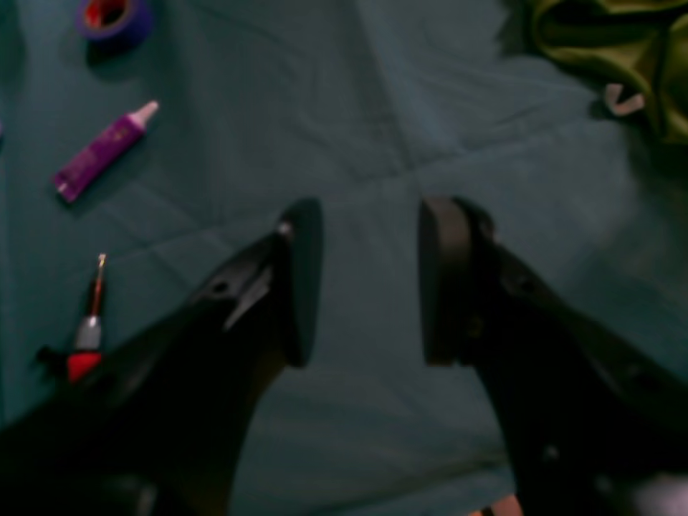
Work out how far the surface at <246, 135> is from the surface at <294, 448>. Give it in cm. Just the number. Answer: 20.1
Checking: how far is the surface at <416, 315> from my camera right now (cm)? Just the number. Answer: 22.3
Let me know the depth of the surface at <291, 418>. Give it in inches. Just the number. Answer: 8.7
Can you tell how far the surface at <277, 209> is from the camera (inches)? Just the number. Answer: 10.0
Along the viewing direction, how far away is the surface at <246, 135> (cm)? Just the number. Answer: 27.4
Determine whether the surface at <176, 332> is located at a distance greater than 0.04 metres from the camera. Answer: yes
